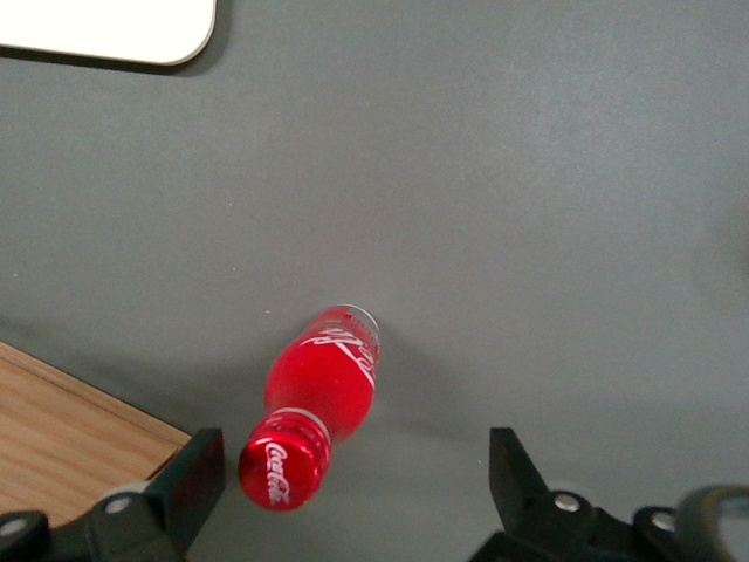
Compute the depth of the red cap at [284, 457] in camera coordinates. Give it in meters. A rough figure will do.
0.14 meters.

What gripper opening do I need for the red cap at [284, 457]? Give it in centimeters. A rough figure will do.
3 centimeters.

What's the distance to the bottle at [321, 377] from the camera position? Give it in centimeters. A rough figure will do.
19 centimeters.

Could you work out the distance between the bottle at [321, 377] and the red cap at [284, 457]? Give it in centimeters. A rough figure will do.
5 centimeters.

